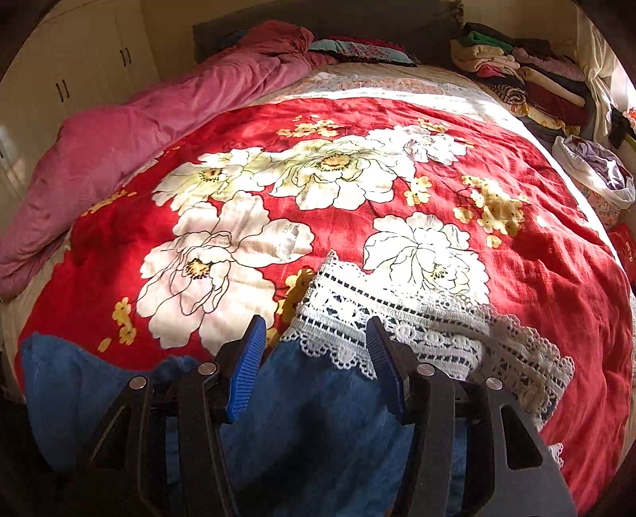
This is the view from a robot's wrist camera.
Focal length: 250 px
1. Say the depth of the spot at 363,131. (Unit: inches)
It's about 13.0 in away.
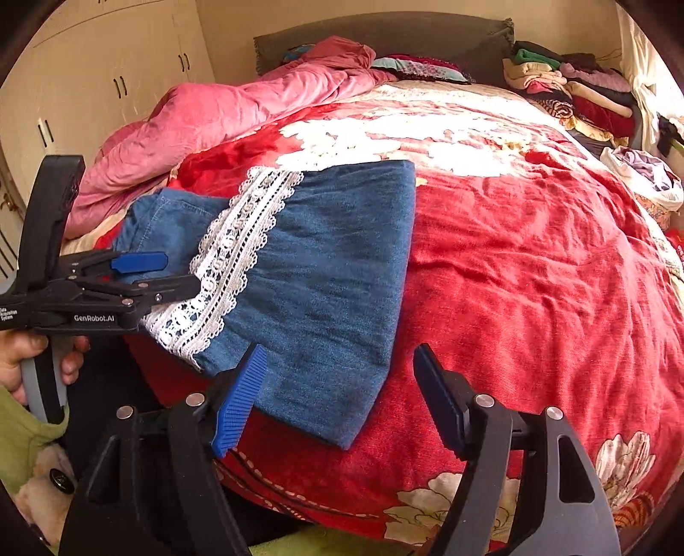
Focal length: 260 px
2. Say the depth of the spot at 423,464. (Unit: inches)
It's about 4.4 in away.
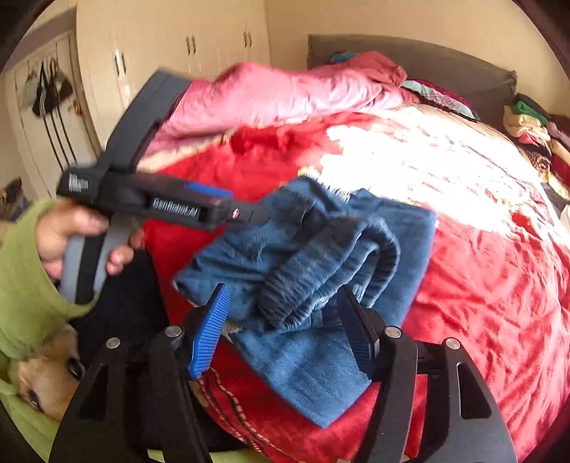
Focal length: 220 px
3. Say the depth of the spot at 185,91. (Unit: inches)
It's about 4.7 in away.
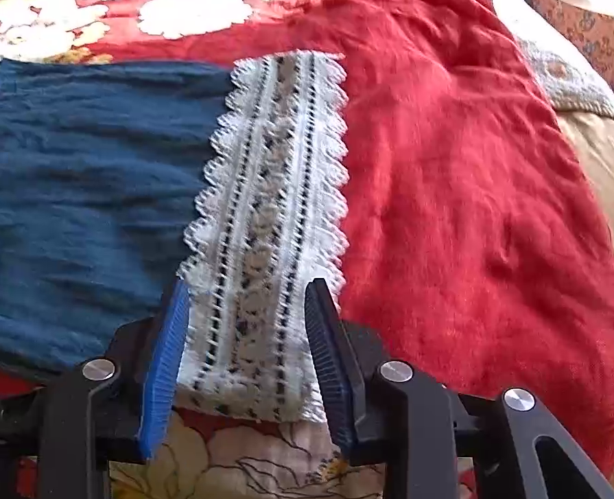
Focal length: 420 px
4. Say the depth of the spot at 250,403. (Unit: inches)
It's about 5.8 in away.
